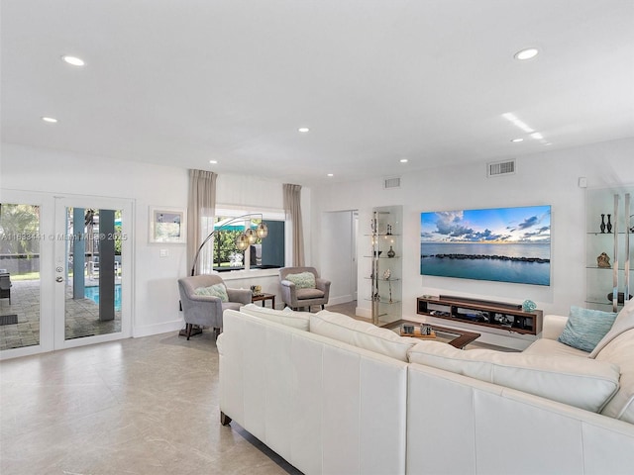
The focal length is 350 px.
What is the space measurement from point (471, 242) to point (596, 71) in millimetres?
2978

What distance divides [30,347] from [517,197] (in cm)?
664

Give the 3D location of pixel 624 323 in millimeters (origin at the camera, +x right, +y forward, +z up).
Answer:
(2215, 2486, -617)

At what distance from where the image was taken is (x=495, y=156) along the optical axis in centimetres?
473

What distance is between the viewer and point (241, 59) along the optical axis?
225cm

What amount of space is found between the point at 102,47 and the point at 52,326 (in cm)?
395

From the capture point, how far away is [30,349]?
4324 millimetres

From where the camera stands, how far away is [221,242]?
6367 millimetres

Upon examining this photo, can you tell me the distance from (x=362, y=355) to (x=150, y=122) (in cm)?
309

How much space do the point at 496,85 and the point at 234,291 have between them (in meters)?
4.39

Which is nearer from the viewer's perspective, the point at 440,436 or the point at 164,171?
the point at 440,436

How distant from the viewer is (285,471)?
7.01 ft

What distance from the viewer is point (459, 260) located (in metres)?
5.20

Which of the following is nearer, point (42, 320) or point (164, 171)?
point (42, 320)

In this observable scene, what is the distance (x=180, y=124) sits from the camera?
3492mm

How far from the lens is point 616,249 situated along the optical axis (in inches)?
150

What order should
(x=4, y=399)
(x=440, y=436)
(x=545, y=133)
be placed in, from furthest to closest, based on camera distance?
1. (x=545, y=133)
2. (x=4, y=399)
3. (x=440, y=436)

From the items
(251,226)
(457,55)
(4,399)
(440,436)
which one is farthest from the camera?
(251,226)

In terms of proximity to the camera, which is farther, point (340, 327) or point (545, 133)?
point (545, 133)

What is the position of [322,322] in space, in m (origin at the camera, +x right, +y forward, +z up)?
(0.03, 2.15, -0.53)

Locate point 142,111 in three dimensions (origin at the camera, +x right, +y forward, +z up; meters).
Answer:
(-1.59, 3.14, 1.15)

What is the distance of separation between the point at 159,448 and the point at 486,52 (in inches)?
133

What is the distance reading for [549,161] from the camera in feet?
14.6
